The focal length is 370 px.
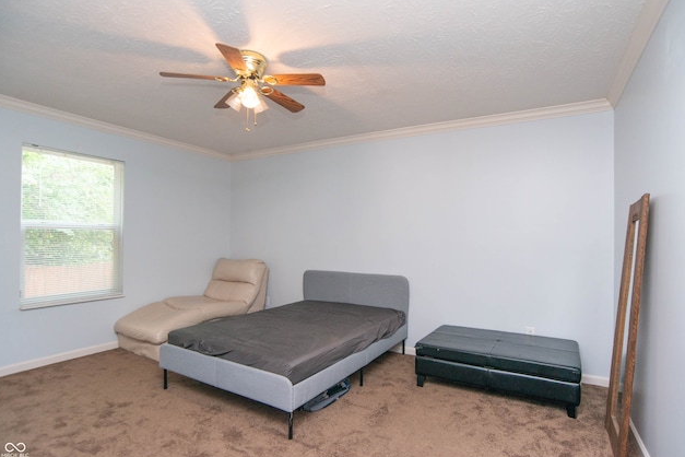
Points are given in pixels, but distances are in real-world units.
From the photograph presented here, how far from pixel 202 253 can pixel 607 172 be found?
16.1 feet

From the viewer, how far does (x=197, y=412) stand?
9.08ft

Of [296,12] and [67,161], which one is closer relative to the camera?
[296,12]

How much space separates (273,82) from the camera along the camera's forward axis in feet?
7.93

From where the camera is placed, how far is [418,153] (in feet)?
13.7

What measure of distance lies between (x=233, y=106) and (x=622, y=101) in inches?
121

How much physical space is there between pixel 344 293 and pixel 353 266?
35 cm

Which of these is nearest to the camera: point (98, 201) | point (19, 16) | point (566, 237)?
point (19, 16)

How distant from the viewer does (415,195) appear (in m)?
4.18

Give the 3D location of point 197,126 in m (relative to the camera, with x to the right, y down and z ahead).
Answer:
(-1.65, -1.16, 4.21)

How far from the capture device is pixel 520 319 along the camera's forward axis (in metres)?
3.59

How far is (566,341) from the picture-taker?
326 centimetres

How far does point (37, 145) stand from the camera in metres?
3.66

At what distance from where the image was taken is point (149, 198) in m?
4.65

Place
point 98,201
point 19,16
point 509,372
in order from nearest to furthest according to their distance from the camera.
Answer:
point 19,16 → point 509,372 → point 98,201

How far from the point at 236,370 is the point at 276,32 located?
2.28 metres

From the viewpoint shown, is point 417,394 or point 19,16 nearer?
point 19,16

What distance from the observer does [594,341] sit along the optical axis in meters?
3.30

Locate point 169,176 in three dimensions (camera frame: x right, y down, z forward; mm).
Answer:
(-2279, -684, 4892)

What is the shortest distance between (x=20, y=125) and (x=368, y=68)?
3.37m

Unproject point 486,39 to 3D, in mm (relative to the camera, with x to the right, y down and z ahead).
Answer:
(909, -1188, 2332)

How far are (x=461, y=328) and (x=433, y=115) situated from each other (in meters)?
2.17

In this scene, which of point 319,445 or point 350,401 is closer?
point 319,445
